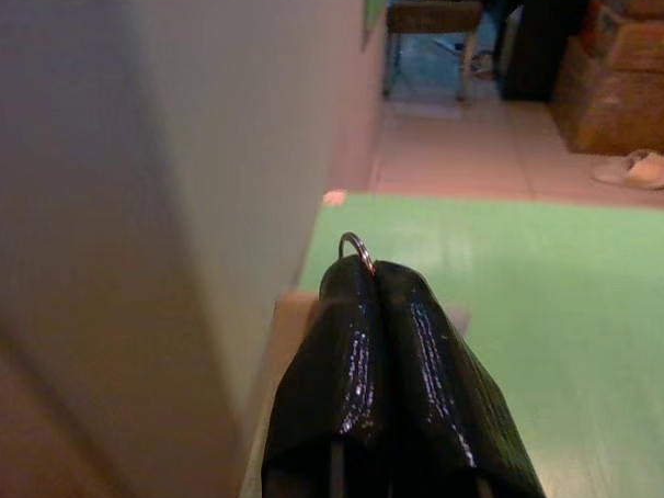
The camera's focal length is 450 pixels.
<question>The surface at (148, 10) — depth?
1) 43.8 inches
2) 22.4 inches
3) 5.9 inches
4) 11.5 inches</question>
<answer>3) 5.9 inches</answer>
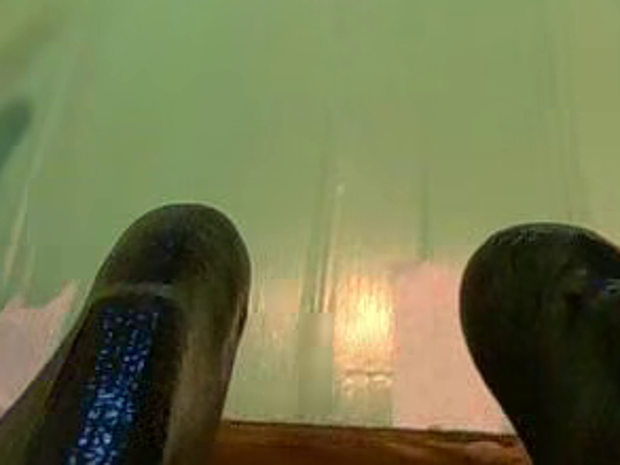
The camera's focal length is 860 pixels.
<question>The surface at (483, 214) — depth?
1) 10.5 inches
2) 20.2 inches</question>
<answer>1) 10.5 inches</answer>
